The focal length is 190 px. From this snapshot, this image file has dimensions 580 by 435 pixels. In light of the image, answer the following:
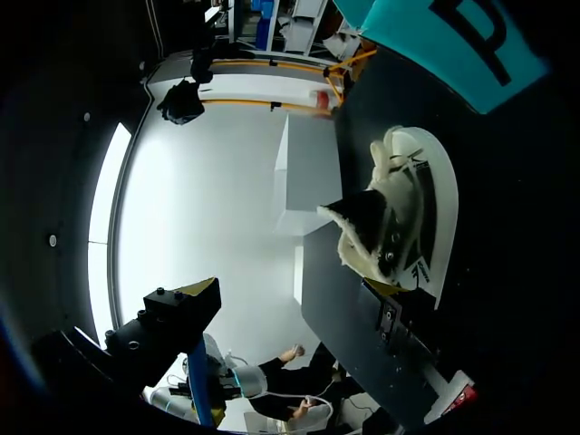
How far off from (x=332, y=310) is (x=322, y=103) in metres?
2.09

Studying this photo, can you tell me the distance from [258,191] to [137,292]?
5.414 ft

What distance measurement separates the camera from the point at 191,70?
4.181 ft

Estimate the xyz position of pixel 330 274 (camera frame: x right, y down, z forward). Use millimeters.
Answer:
(108, 161, 496)

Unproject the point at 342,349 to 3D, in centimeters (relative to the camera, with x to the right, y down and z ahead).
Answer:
(12.3, 32.2, 36.2)

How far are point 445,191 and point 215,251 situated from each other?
1.67m

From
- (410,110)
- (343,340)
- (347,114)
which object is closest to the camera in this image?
(410,110)

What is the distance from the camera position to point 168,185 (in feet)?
5.16

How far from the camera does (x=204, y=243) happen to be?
61.21 inches

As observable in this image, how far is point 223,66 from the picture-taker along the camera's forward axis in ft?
5.11

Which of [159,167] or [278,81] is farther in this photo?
[278,81]

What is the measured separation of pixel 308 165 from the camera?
1.509 feet

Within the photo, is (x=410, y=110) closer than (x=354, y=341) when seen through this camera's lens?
Yes

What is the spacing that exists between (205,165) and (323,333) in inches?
66.51

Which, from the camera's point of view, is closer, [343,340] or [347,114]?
[343,340]

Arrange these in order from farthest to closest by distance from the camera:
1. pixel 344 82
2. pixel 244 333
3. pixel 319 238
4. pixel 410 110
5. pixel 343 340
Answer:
pixel 344 82
pixel 244 333
pixel 319 238
pixel 343 340
pixel 410 110

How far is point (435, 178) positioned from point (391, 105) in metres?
0.19

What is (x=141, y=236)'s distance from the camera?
1463 mm

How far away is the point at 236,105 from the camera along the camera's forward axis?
1.77m

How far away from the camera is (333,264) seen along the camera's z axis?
47.9cm

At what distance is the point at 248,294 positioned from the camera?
1.55 meters

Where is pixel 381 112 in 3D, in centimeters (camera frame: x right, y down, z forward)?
(16.6, -18.8, 28.8)

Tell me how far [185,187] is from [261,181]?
2.410 ft
